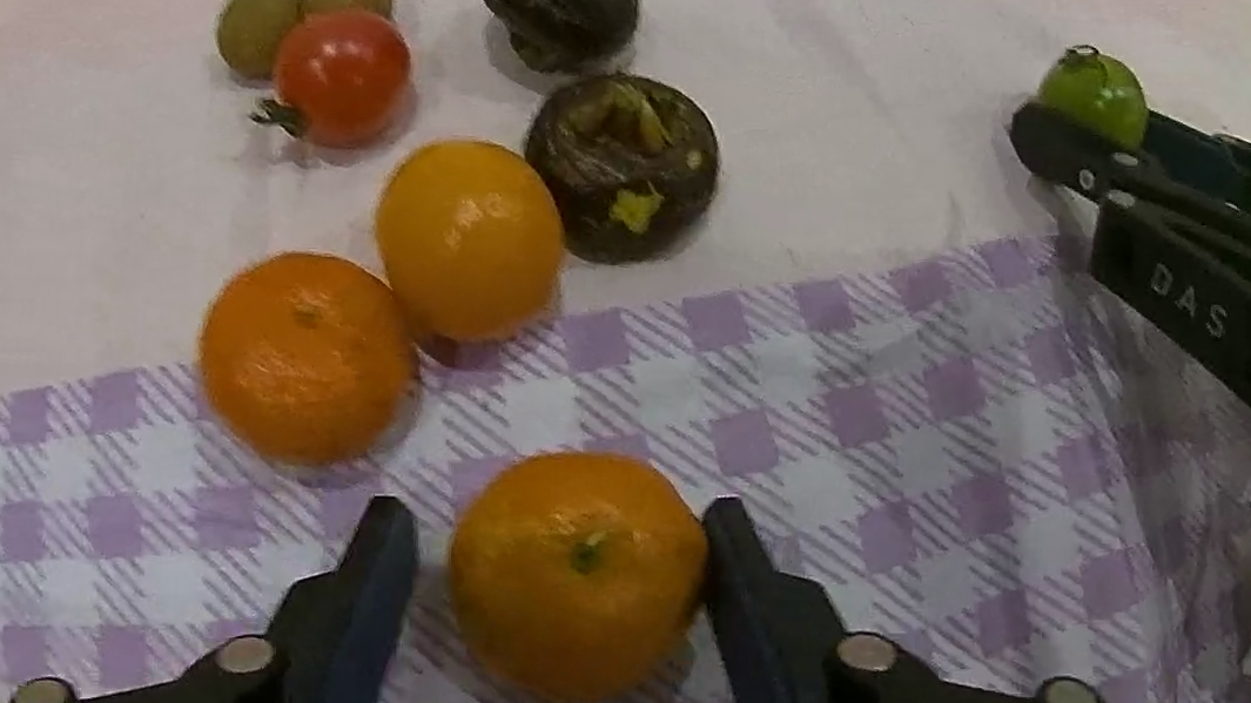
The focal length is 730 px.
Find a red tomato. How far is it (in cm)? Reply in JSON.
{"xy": [343, 65], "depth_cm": 14.3}
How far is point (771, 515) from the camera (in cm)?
13.2
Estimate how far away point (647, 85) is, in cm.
14.6
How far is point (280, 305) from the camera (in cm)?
11.3
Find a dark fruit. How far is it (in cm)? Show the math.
Pixel: (624, 155)
Edges: (589, 79), (668, 244)
Size in the image = √((668 − 589)² + (244 − 79)²) = 183 px
Real size ≈ 3.7 cm
Distance = focal length × real size ÷ size in the image = 730 × 3.7 ÷ 183 = 14.8 cm
